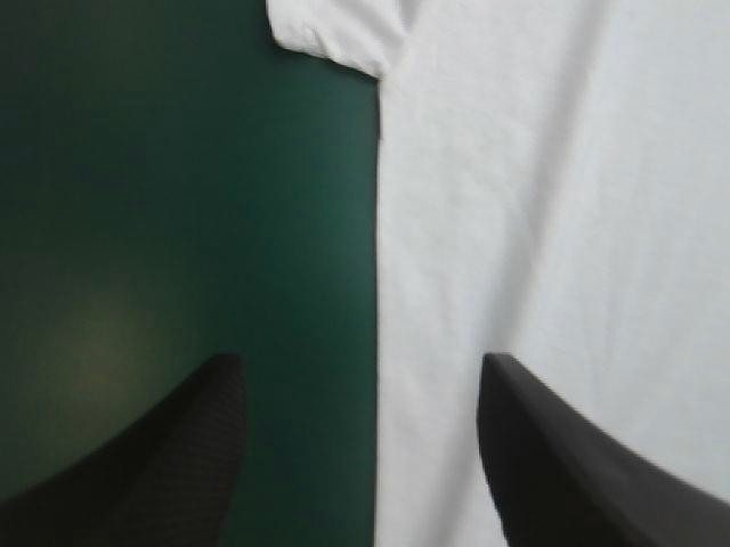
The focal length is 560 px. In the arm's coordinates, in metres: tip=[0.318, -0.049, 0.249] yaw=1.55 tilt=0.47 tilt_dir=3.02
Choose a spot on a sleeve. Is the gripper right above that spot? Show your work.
Sleeve: pixel (337, 33)
Where the gripper would land: (349, 341)
Error right in the image ≈ -0.001 m
Error up in the image ≈ 0.164 m
Image right, in the arm's axes = (cos(yaw), sin(yaw)) = (cos(1.55), sin(1.55)) = (0.021, 1.000)
Image up, in the arm's axes = (-sin(yaw), cos(yaw)) = (-1.000, 0.021)
Move = error right · image right + error up · image up = -0.001 · (0.021, 1.000) + 0.164 · (-1.000, 0.021) = (-0.164, 0.002) m
Goal = tip + move = (0.318, -0.049) + (-0.164, 0.002) = (0.154, -0.047) m
Length of the move = √((-0.164)² + 0.002²) = 0.164 m
Lined up (within 0.02 m)? 0.164 ≥ 0.02, so no
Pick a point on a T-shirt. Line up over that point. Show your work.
T-shirt: pixel (548, 228)
Where the gripper would land: (349, 341)
Error right in the image ≈ 0.101 m
Error up in the image ≈ 0.054 m
Image right, in the arm's axes = (cos(yaw), sin(yaw)) = (cos(1.55), sin(1.55)) = (0.021, 1.000)
Image up, in the arm's axes = (-sin(yaw), cos(yaw)) = (-1.000, 0.021)
Move = error right · image right + error up · image up = 0.101 · (0.021, 1.000) + 0.054 · (-1.000, 0.021) = (-0.052, 0.102) m
Goal = tip + move = (0.318, -0.049) + (-0.052, 0.102) = (0.266, 0.053) m
Length of the move = √((-0.052)² + 0.102²) = 0.114 m
Already lined up (within 0.02 m)? 0.114 ≥ 0.02, so no
